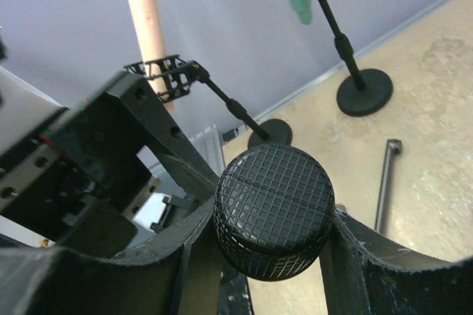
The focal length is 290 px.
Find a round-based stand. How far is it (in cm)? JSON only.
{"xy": [359, 102], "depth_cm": 54.8}
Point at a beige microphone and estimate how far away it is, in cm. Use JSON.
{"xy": [150, 14], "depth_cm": 37.4}
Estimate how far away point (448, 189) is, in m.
0.417
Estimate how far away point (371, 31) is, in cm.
64.5
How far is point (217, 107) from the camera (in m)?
0.720
